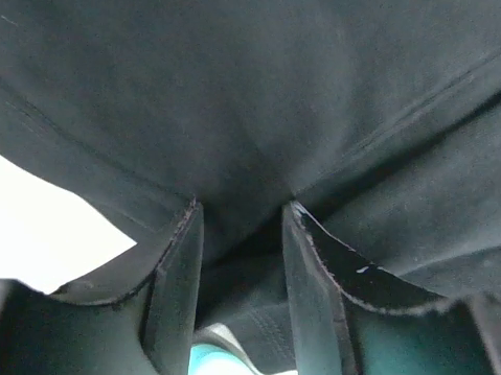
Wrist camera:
Are my fingertips within 3.4 cm of the black cloth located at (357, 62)?
(A) No
(B) Yes
Answer: A
